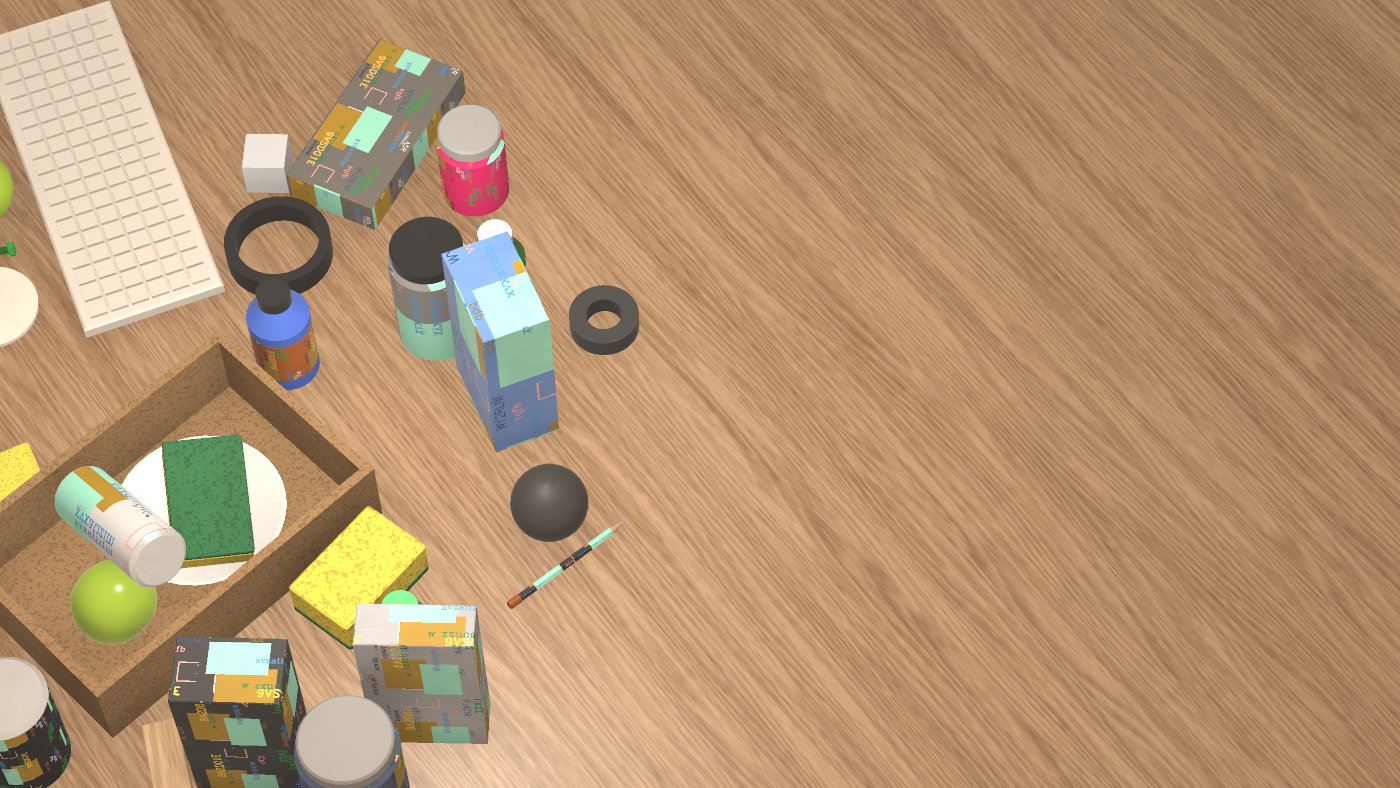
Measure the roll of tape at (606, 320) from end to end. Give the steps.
True span: about 6.1 cm
Edges: (569, 320), (638, 320)
Span in the image = 638 - 569 = 69 px
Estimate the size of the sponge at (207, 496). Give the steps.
True span: about 10.8 cm
Edges: (201, 438), (215, 564)
Span in the image = sqrt((215 - 201)^2 + (564 - 438)^2) = 127 px
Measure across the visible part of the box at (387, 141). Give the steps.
True span: about 9.7 cm
Edges: (334, 105), (419, 162)
Span in the image = sqrt((419 - 334)^2 + (162 - 105)^2) = 102 px
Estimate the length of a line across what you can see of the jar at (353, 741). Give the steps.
True span: about 8.2 cm
Edges: (295, 741), (400, 741)
Span in the image = 400 - 295 = 105 px
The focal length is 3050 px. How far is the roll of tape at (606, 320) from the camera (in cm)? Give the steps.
Distance = focal length * true span / span in the image = 3050 * 6.1 / 69 = 269.6 cm
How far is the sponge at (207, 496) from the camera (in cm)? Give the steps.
Distance = focal length * true span / span in the image = 3050 * 10.8 / 127 = 259.4 cm
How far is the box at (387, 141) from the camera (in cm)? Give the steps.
Distance = focal length * true span / span in the image = 3050 * 9.7 / 102 = 290.0 cm
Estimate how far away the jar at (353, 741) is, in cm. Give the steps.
Distance = focal length * true span / span in the image = 3050 * 8.2 / 105 = 238.2 cm
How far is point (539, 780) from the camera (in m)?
2.49
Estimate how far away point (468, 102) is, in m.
2.87
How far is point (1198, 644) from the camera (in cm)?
255.6
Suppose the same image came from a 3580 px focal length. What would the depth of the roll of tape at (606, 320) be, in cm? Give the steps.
Distance = focal length * true span / span in the image = 3580 * 6.1 / 69 = 316.5 cm
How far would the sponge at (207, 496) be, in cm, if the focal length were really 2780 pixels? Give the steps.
Distance = focal length * true span / span in the image = 2780 * 10.8 / 127 = 236.4 cm
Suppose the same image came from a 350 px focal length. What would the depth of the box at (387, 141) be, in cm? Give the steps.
Distance = focal length * true span / span in the image = 350 * 9.7 / 102 = 33.3 cm
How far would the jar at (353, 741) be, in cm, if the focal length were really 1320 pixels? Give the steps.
Distance = focal length * true span / span in the image = 1320 * 8.2 / 105 = 103.1 cm
